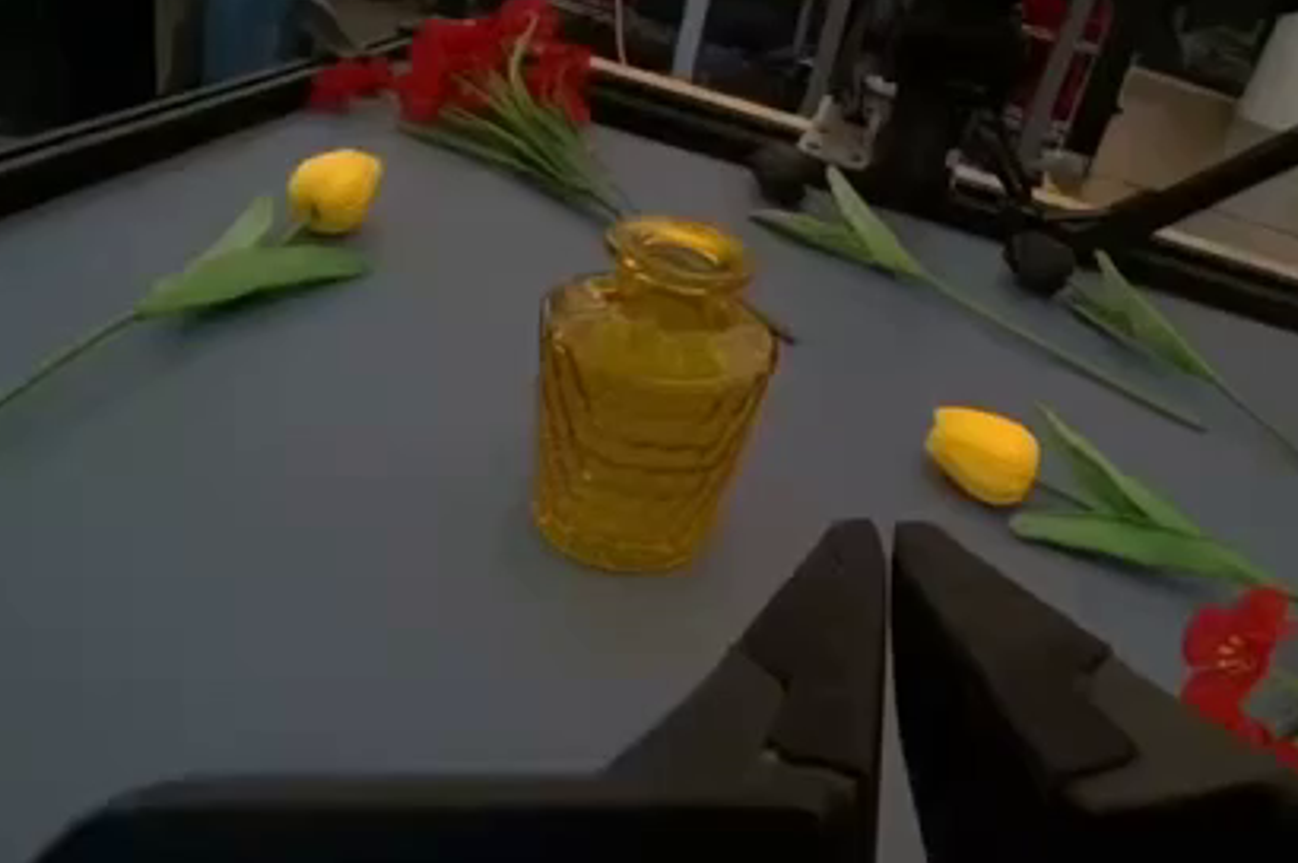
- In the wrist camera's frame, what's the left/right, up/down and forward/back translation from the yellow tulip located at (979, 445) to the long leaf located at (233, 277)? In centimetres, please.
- left: 29.5cm, then up: 6.7cm, then back: 0.8cm
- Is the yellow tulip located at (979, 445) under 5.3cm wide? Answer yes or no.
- yes
